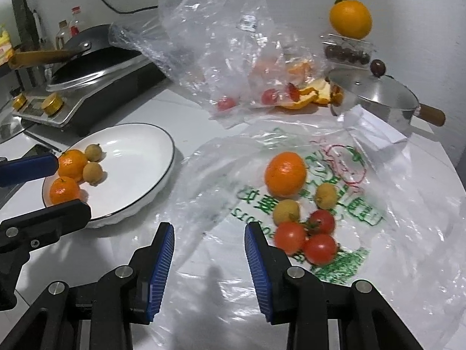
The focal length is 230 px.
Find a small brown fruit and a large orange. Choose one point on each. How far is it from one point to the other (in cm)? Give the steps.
Small brown fruit: pixel (91, 173), depth ≈ 25.3 cm
Large orange: pixel (286, 169), depth ≈ 20.9 cm
Gap across the image ≈ 21.3 cm
Depth gap = 25.3 - 20.9 = 4.4 cm
Distance = √(gap across the image² + depth gap²) = √(21.3² + 4.4²) = 21.7 cm
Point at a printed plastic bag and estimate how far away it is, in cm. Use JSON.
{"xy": [215, 329], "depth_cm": 13.9}
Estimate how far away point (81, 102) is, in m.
0.316
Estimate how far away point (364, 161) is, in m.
0.205
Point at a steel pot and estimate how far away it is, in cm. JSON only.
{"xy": [382, 96], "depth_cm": 26.1}
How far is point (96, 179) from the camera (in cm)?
25.9
